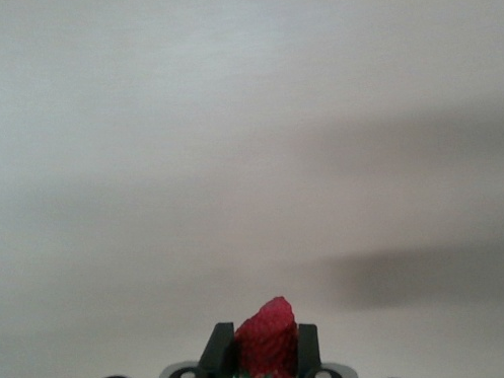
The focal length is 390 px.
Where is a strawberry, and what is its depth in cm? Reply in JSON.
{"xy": [267, 337], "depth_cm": 13.9}
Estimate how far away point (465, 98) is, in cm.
20.2
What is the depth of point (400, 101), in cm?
20.8
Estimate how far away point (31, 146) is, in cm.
25.5
